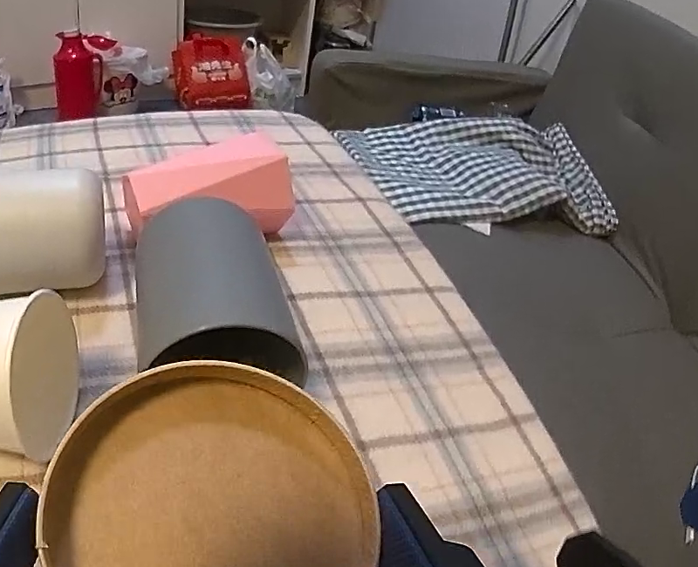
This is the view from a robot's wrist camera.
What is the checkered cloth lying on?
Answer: The grey sofa.
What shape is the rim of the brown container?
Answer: The rim of the brown container is round.
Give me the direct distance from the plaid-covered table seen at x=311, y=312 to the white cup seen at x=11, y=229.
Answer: 17.3 cm.
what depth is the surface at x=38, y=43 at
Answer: 147.4 cm.
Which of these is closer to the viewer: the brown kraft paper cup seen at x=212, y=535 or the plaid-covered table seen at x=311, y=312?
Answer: The brown kraft paper cup.
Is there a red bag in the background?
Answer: Yes, there is a red bag in the background.
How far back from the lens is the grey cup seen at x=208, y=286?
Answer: 21.0 cm.
